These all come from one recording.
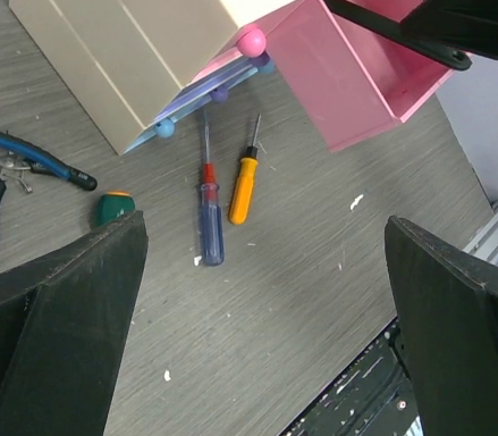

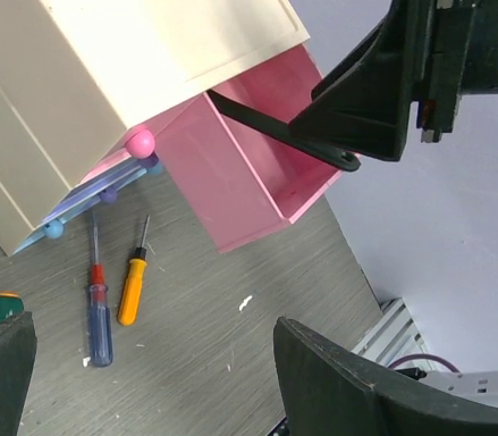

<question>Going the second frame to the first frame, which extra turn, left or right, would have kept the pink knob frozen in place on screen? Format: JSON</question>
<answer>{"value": "right"}</answer>
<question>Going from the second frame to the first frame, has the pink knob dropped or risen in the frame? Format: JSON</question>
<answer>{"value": "risen"}</answer>
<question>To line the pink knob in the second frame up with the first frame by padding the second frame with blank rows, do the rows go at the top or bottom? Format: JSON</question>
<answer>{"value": "bottom"}</answer>
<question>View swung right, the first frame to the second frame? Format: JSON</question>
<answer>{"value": "yes"}</answer>
